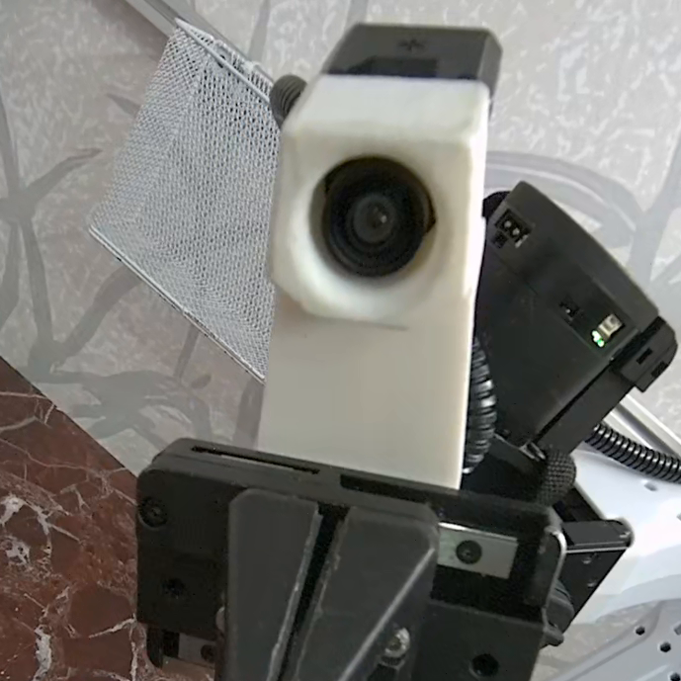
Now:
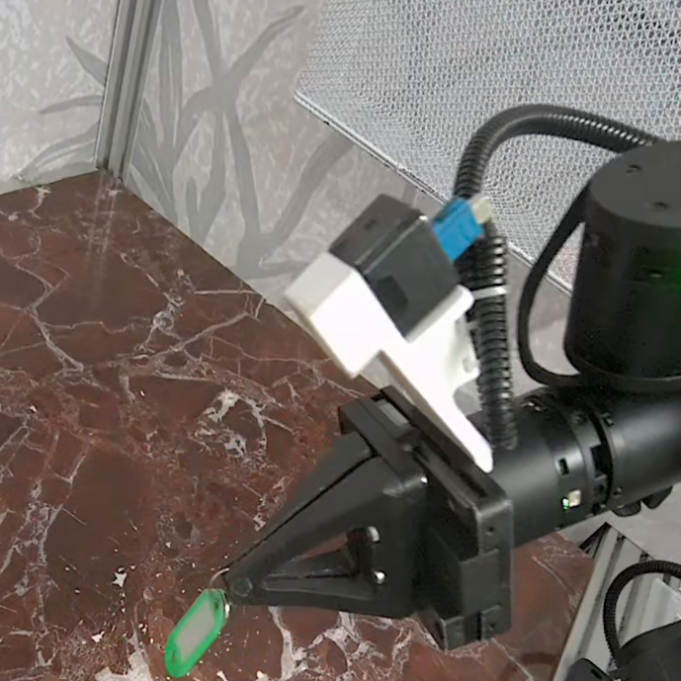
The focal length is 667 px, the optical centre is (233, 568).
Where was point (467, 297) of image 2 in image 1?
moved
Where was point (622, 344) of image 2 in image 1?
moved
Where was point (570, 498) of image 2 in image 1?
hidden
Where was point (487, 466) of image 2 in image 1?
hidden
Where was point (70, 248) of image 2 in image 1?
out of view
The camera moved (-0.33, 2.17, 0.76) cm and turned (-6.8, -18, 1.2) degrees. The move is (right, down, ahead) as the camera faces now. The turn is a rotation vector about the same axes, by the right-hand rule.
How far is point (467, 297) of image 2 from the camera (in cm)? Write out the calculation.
Match in image 1: it moved, so can't triangulate
Depth ≈ 21.7 cm
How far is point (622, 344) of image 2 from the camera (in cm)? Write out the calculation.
Match in image 1: it moved, so can't triangulate
Depth ≈ 23.4 cm
